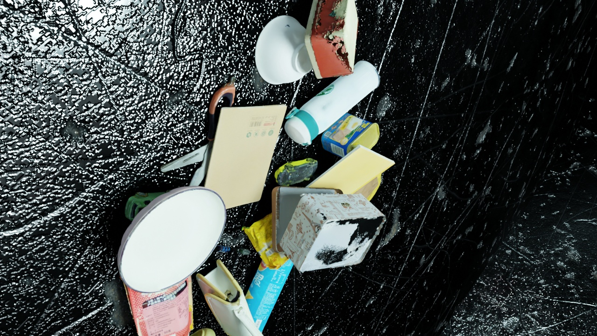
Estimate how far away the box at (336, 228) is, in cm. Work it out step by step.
Endpoints: (273, 220), (385, 220)
Physical size ≈ 22.4 cm
Size in pixels = 385 − 273 = 112 px
Focal length ≈ 430 px
Depth = focal length × physical size / size in pixels = 430 × 22.4 / 112 = 86.0 cm
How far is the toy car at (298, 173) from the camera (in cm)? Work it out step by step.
Endpoints: (274, 176), (317, 164)
Physical size ≈ 9.3 cm
Size in pixels = √((317 − 274)² + (176 − 164)²) = 45 px
Depth = focal length × physical size / size in pixels = 430 × 9.3 / 45 = 88.9 cm
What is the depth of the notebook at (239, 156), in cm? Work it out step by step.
Endpoints: (254, 106), (226, 208)
Physical size ≈ 18.9 cm
Size in pixels = √((254 − 226)² + (208 − 106)²) = 106 px
Depth = focal length × physical size / size in pixels = 430 × 18.9 / 106 = 76.7 cm
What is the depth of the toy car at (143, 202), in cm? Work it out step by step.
Endpoints: (130, 220), (165, 192)
Physical size ≈ 7.1 cm
Size in pixels = √((165 − 130)² + (220 − 192)²) = 45 px
Depth = focal length × physical size / size in pixels = 430 × 7.1 / 45 = 67.8 cm
